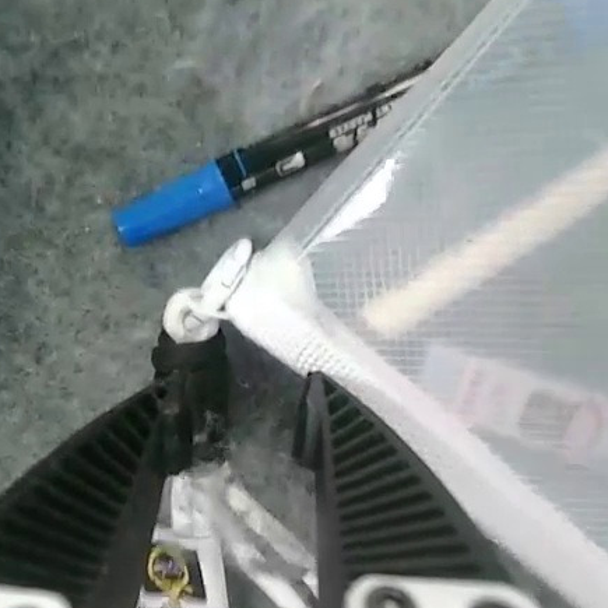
The real-world length of the blue-capped marker near (243, 171) comes to approximately 65 mm.
Relative to the camera, the blue-capped marker near (243, 171) sits at a depth of 134 mm.
